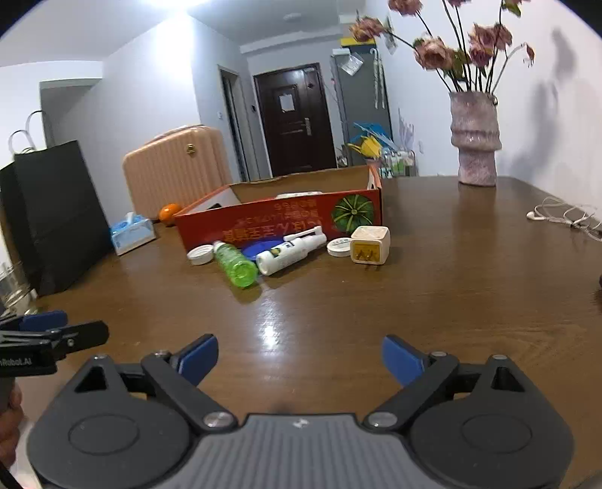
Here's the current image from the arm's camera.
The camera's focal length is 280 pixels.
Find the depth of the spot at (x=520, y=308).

7.8in.

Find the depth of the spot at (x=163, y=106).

94.9in.

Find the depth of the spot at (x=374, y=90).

99.6in.

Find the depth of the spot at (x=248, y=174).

153.4in.

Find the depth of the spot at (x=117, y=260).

20.3in.

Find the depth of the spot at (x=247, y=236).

16.3in.

